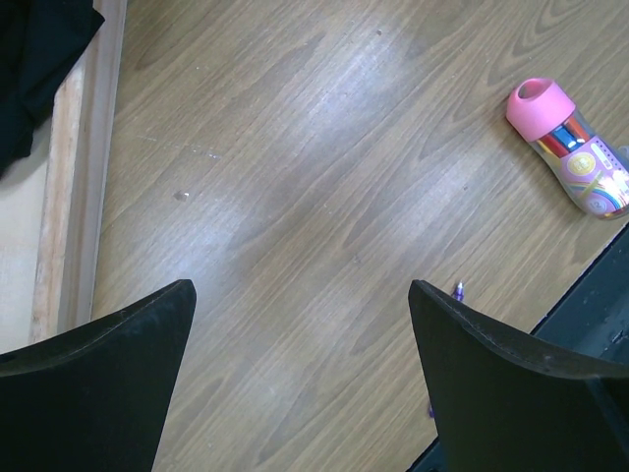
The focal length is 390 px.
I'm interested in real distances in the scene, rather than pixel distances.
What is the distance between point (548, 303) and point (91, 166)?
39.5 centimetres

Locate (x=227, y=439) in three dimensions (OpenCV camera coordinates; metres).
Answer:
(-0.074, 0.165, 0.317)

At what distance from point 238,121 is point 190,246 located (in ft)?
0.352

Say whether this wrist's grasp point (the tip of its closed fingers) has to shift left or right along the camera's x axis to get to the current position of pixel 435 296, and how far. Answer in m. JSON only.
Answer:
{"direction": "right", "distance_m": 0.045}

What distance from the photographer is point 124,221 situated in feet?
0.988

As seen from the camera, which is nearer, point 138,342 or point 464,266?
point 138,342

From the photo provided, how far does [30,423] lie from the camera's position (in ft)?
0.216

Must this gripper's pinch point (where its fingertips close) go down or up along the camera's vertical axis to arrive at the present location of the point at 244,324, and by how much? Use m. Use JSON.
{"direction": "down", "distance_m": 0.049}

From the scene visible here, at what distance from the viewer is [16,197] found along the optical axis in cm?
28.6

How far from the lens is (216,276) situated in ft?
1.021

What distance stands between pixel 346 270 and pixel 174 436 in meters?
0.196

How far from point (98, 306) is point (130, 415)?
23.6cm

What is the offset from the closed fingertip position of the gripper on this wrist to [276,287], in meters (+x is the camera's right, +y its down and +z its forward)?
(-0.027, 0.020, 0.168)

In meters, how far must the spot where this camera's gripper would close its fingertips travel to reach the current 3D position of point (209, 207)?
0.184

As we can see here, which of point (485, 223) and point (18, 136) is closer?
point (18, 136)

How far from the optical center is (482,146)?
33.4cm

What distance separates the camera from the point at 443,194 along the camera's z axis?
1.087ft

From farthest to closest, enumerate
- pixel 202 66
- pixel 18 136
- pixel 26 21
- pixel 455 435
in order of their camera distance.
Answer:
pixel 202 66
pixel 18 136
pixel 26 21
pixel 455 435

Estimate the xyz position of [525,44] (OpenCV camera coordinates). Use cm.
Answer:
(18.3, -17.3, 33.5)

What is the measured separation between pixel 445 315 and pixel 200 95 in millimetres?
270

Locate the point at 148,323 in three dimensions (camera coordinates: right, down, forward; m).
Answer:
(-0.049, 0.024, 0.110)

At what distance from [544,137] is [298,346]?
0.865 ft

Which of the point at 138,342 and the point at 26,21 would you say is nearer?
the point at 138,342

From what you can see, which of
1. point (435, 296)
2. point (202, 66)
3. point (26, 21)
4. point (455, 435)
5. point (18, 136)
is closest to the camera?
point (455, 435)

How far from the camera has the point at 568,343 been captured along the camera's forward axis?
0.352 meters

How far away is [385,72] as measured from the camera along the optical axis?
321mm

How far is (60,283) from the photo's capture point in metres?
0.249
